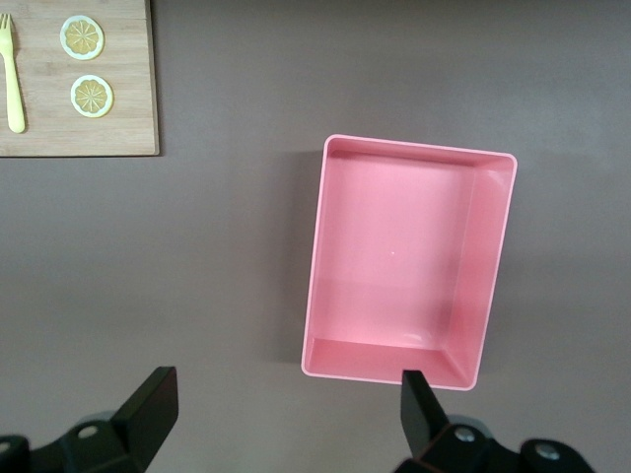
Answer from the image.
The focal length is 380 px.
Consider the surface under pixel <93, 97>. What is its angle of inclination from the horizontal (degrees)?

0°.

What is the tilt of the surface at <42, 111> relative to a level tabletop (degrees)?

2°.

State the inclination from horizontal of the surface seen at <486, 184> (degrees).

86°.

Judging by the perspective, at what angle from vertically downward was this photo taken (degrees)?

9°.

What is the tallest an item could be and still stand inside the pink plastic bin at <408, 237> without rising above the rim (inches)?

3.8 inches.

